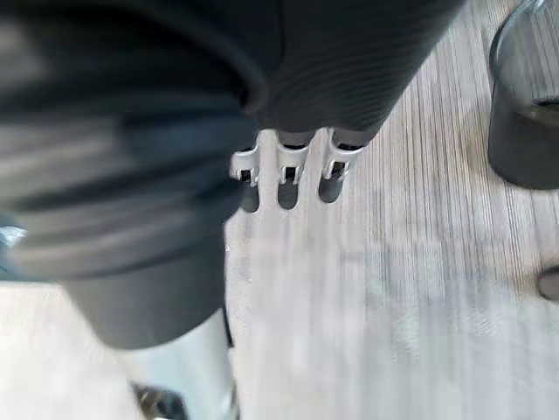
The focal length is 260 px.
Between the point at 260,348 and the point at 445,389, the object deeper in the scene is the point at 260,348.
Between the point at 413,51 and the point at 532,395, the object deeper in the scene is the point at 532,395.
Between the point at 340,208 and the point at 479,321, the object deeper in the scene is the point at 340,208.
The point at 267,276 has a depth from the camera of seventy centimetres.
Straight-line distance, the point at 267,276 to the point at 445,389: forty-two centimetres.
